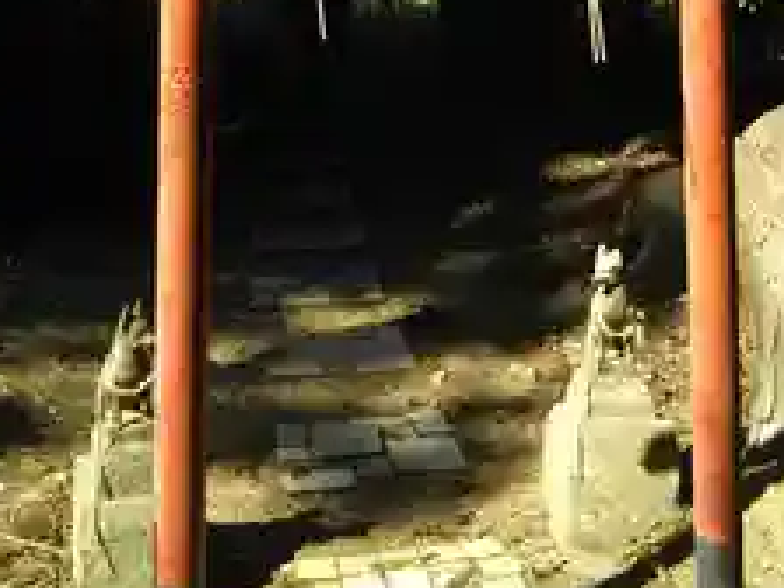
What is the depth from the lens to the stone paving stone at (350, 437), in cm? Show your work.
Edge pixels: (309, 442), (381, 436)
True size parallel to the image plane ≈ 33.6 cm
Apparent size = √((381 - 309)² + (442 - 436)²) = 72 px
Focal length ≈ 1550 px
Depth = focal length · true size / apparent size = 1550 · 33.6 / 72 = 723.3 cm
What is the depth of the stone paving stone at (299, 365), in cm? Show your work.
Edge pixels: (267, 367), (325, 367)
True size parallel to the image plane ≈ 31.5 cm
Apparent size = 325 - 267 = 58 px
Depth = focal length · true size / apparent size = 1550 · 31.5 / 58 = 841.8 cm
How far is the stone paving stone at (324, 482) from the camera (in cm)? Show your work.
Edge pixels: (282, 482), (356, 478)
True size parallel to the image plane ≈ 32.2 cm
Apparent size = √((356 - 282)² + (482 - 478)²) = 74 px
Depth = focal length · true size / apparent size = 1550 · 32.2 / 74 = 674.5 cm
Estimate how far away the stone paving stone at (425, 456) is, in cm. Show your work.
Edge pixels: (387, 453), (463, 453)
True size parallel to the image plane ≈ 34.4 cm
Apparent size = 463 - 387 = 76 px
Depth = focal length · true size / apparent size = 1550 · 34.4 / 76 = 701.6 cm
